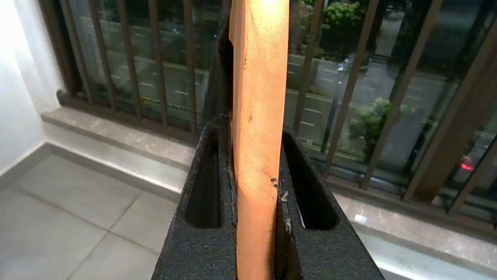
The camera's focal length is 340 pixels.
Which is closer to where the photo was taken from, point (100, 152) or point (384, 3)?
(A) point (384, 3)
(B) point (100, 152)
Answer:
(A)
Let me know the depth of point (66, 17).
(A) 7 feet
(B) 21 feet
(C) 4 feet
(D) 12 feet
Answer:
(C)
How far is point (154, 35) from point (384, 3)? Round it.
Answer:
2 feet.
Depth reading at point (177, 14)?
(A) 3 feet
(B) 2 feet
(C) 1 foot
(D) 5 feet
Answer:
(A)
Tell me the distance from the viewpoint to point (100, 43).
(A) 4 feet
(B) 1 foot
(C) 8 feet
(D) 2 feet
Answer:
(A)
